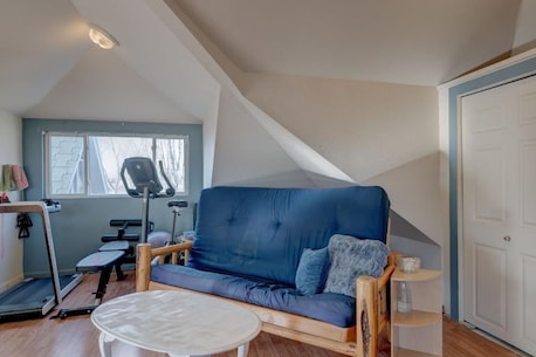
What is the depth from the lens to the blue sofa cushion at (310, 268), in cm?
223.2
